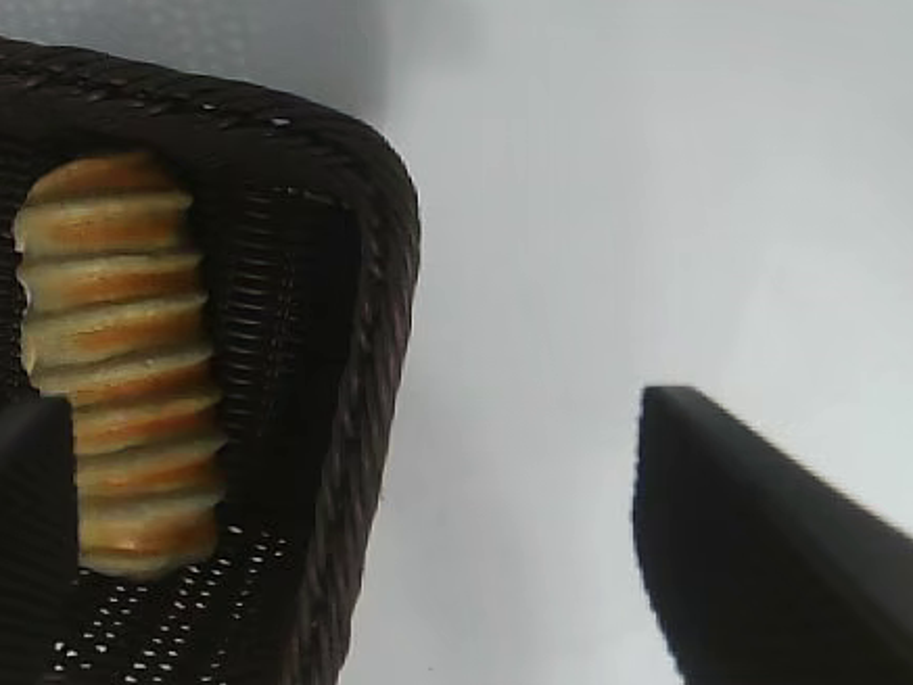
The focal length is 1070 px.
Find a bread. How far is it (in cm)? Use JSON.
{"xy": [111, 270], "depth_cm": 33.5}
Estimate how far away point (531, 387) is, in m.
0.391
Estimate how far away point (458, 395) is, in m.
0.397
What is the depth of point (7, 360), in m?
0.405
